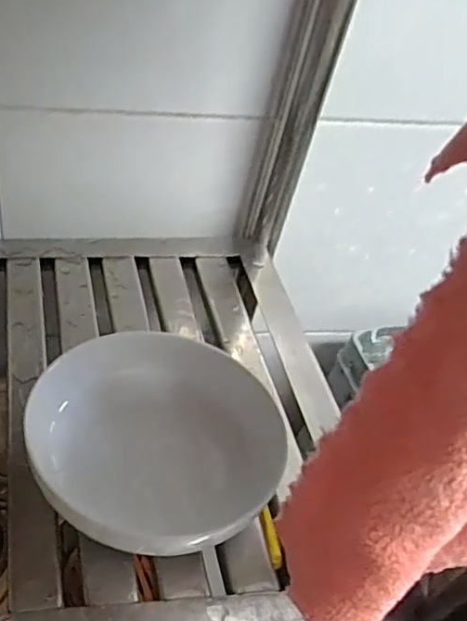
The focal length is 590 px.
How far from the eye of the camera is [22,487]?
428 mm

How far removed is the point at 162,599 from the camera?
1.272ft

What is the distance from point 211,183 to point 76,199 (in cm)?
15.6

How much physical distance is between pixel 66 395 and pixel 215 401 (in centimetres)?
12.8

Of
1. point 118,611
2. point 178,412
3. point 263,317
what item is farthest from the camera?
point 263,317

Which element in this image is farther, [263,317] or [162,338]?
[263,317]

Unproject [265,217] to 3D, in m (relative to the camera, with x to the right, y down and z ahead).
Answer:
(0.027, -0.099, 0.736)

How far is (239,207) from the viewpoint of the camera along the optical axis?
744 millimetres

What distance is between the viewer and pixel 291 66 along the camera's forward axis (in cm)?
65.6

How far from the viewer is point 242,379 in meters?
0.492

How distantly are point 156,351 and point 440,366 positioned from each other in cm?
34.5

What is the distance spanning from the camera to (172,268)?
68.6 centimetres

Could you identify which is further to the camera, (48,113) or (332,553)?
(48,113)

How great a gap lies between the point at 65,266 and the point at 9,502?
0.305 m

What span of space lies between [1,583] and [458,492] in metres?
0.326

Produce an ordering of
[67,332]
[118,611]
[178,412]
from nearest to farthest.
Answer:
[118,611] → [178,412] → [67,332]

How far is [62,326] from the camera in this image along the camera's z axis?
0.580m

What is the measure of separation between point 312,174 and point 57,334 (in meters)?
0.327

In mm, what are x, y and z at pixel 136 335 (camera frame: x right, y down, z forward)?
(-82, 22, 488)

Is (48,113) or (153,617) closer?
(153,617)

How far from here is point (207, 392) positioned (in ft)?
1.622

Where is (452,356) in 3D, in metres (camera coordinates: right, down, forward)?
(0.054, 0.014, 0.166)

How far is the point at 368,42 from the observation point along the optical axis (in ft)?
2.084
